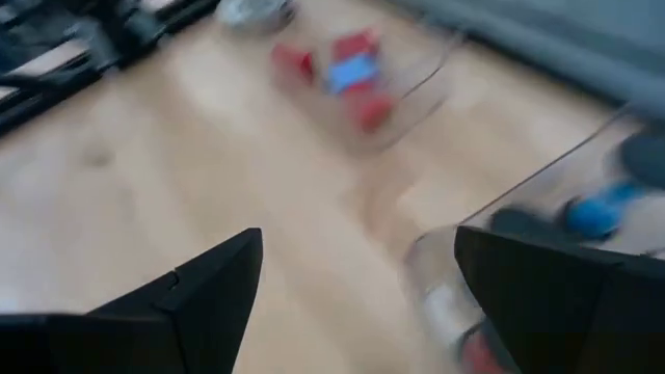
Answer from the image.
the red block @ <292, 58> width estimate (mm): 35
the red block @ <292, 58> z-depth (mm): 446
